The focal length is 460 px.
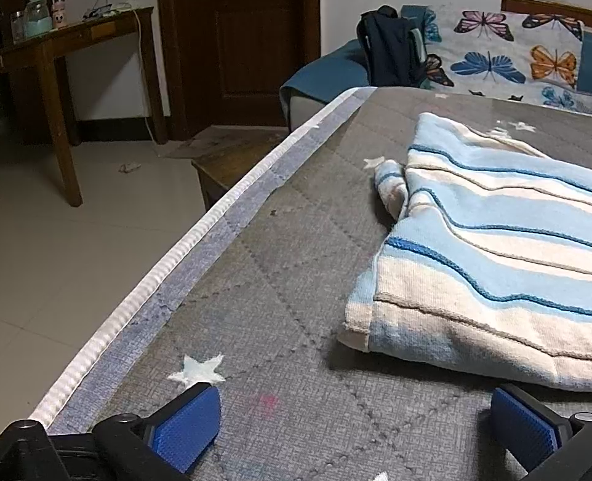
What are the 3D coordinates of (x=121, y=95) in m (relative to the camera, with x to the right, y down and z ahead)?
(-1.038, -0.858, 2.486)

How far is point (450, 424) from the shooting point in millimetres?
147

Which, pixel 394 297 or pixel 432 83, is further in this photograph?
pixel 432 83

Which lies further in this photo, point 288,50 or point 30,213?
point 288,50

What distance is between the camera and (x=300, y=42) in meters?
2.24

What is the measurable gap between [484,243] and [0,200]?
2614mm

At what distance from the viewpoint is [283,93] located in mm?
1299

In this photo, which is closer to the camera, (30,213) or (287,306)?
(287,306)

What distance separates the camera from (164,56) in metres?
2.29

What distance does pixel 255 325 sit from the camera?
20.2 cm

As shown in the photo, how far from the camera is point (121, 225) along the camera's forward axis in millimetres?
1757

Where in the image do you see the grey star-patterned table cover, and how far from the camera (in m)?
(297, 310), 0.208 m

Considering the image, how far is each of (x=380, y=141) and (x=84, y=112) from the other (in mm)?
2748

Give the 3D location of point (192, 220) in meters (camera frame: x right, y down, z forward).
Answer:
(-0.395, -0.079, 1.724)

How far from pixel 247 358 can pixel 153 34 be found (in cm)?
246.9

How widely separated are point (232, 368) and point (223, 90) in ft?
8.48

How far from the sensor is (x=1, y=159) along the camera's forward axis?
2.73 meters

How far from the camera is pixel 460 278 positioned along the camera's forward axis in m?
0.16
